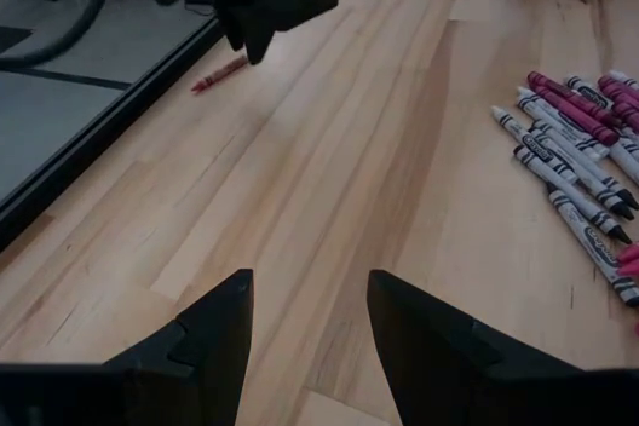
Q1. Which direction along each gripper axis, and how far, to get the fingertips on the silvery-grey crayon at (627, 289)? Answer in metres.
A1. 0.172 to the right; 0.048 down; 0.082 forward

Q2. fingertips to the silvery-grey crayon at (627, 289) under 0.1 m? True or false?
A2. False

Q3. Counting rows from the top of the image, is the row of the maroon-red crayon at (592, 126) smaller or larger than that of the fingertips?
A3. Smaller

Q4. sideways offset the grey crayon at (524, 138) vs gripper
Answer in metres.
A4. 0.169 to the right

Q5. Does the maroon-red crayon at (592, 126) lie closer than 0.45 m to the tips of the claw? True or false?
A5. True

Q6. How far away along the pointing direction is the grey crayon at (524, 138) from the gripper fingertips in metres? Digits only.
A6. 0.192

